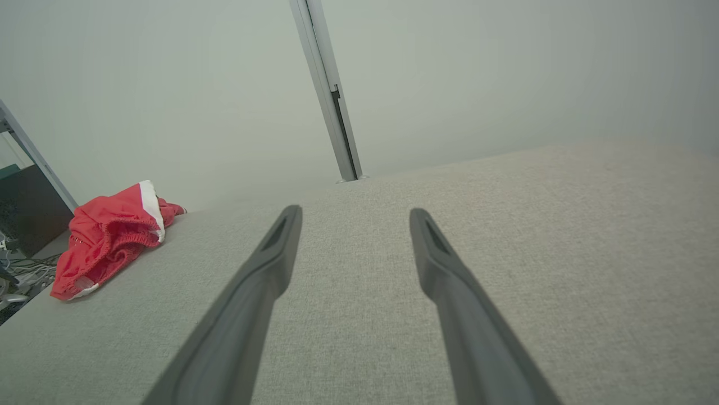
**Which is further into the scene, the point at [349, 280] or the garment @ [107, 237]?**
the garment @ [107, 237]

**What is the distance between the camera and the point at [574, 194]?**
roughly 31.2 centimeters

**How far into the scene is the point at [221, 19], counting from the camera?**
roughly 63.8 centimeters

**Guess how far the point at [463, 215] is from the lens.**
roughly 32.1 centimeters

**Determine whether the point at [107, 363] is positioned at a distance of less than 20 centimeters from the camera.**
nope

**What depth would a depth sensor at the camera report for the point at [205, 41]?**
roughly 66.5 centimeters

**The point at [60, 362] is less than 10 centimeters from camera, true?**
nope

